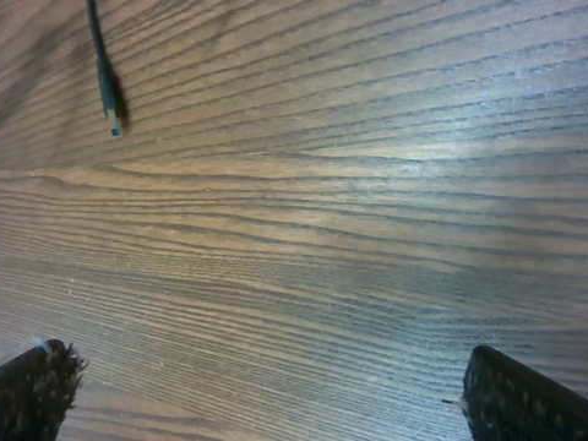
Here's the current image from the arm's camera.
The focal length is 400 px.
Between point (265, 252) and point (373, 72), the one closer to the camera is point (373, 72).
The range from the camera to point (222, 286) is 9 inches.
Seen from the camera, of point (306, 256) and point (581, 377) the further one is point (306, 256).
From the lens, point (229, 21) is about 8 inches away.
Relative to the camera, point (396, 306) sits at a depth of 7 inches.
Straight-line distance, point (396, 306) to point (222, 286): 4 inches.
